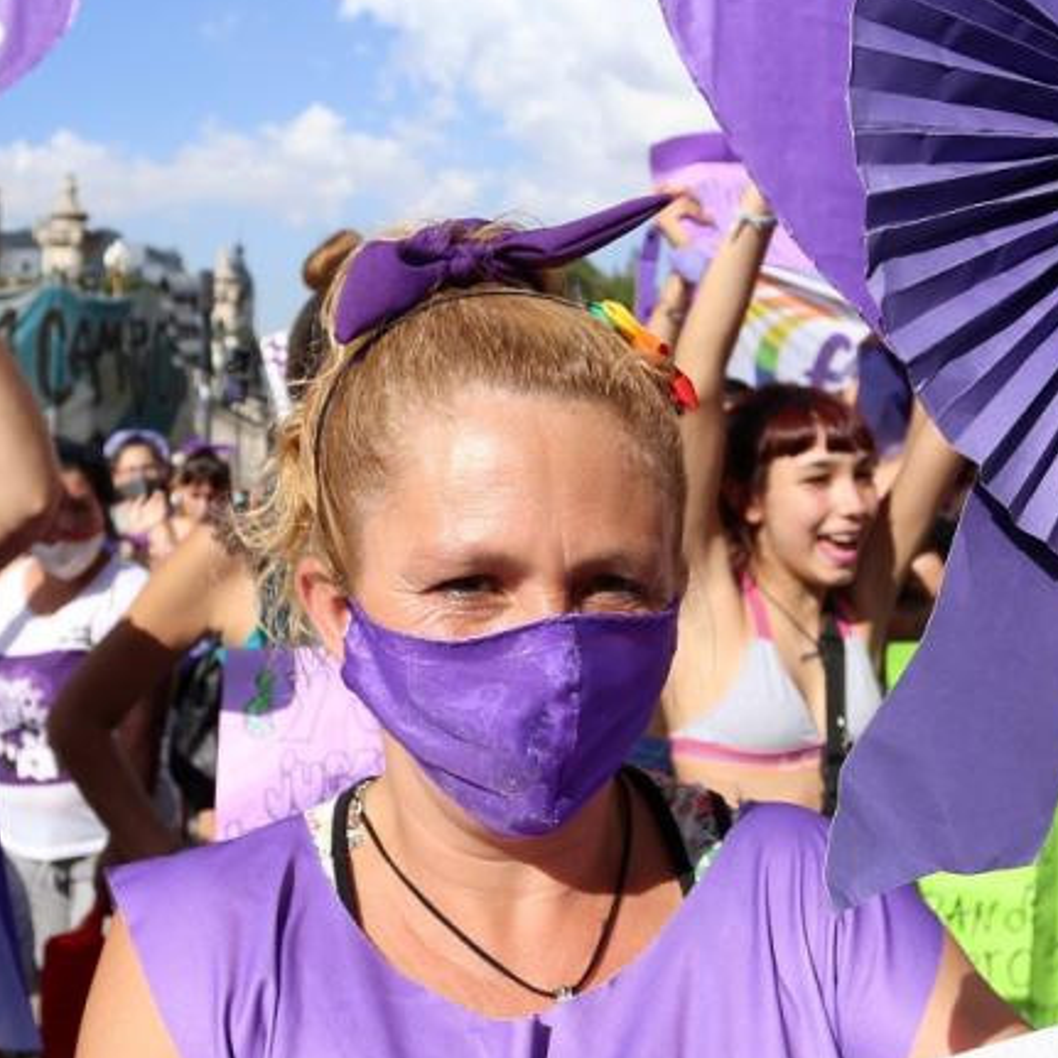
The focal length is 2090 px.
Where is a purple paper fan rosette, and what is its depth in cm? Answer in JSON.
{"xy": [1056, 241], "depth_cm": 82.4}
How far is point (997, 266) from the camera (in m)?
0.814
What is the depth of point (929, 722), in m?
0.822
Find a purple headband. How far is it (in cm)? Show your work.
Location: (467, 261)
Endpoints: (335, 300), (664, 207)
Apparent size = √((664 − 335)² + (300 − 207)²) = 342 px
Physical size ≈ 18.0 cm
Distance from the camera = focal length × physical size ÷ apparent size = 2090 × 18.0 ÷ 342 = 110.0 cm
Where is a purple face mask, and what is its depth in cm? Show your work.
Location: (516, 710)
Endpoints: (371, 713), (651, 703)
Apparent size = √((651 − 371)² + (713 − 703)²) = 280 px
Physical size ≈ 13.5 cm
Distance from the camera = focal length × physical size ÷ apparent size = 2090 × 13.5 ÷ 280 = 100.8 cm
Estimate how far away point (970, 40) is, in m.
0.795
